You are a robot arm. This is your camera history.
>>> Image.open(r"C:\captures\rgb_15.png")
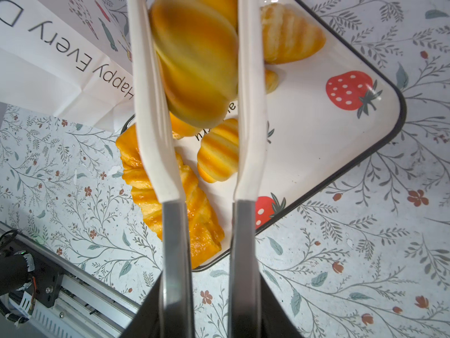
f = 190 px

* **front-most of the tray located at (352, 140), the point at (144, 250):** tray located at (352, 140)
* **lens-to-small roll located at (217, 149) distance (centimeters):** 23.8
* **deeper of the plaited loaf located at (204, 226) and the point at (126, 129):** point at (126, 129)
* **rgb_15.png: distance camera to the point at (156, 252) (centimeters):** 30.6
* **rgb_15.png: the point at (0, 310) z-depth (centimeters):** 36.4
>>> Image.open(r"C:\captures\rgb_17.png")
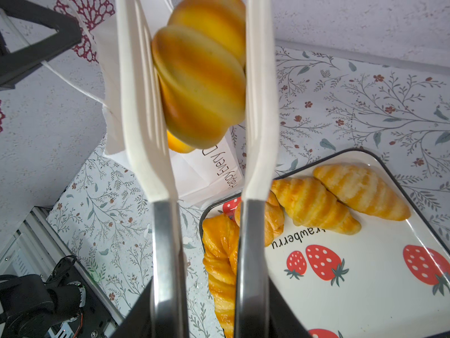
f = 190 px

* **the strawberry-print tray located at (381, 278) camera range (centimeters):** 31.3
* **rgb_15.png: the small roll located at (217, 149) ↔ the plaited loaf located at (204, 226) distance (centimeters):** 9.4
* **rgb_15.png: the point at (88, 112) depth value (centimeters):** 27.5
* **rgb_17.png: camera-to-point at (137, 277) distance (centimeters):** 39.5
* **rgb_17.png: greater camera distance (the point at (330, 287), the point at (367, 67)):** point at (367, 67)
